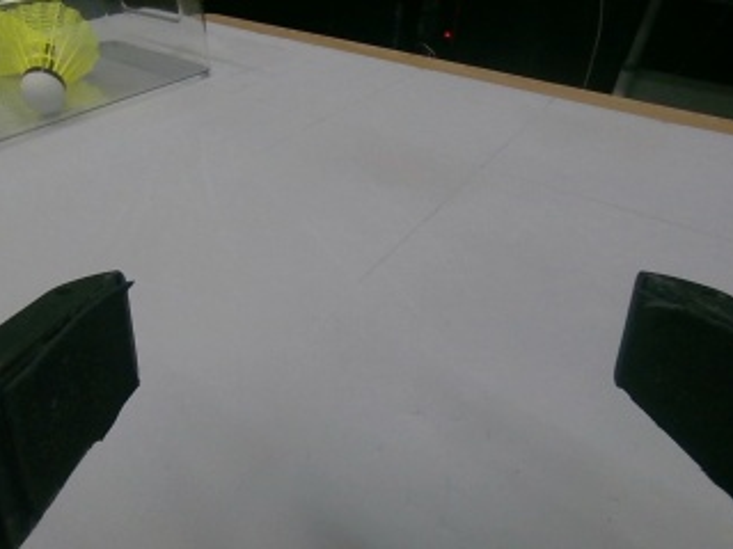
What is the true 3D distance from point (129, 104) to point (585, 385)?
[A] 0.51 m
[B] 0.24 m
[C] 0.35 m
[C]
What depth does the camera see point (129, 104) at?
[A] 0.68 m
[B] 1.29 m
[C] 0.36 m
[C]
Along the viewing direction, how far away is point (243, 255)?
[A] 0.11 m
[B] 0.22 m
[B]
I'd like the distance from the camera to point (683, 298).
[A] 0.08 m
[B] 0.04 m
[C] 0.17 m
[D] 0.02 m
[A]
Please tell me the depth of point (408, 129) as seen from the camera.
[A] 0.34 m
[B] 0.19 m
[A]
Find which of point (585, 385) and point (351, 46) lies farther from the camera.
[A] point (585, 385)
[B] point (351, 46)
[B]
